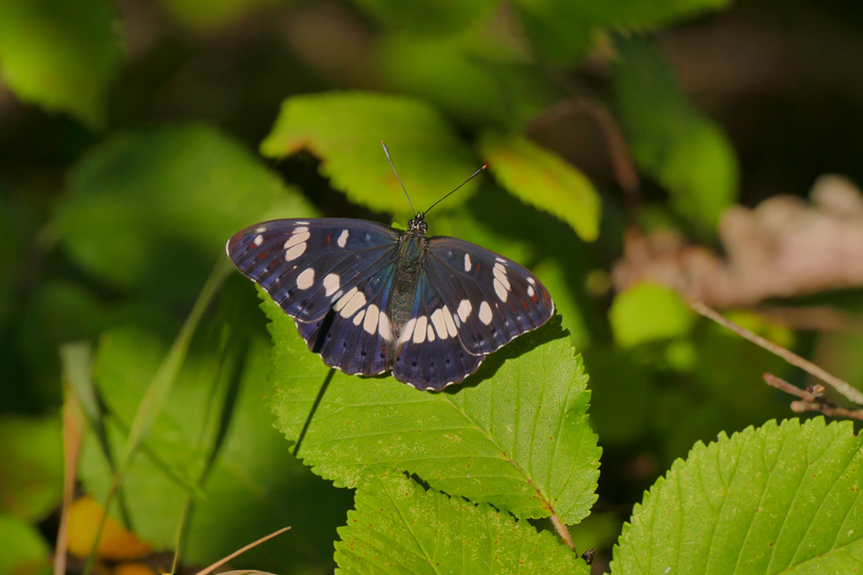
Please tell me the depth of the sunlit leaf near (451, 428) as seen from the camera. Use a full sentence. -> The distance from the camera to the sunlit leaf near (451, 428) comes out to 14 centimeters.
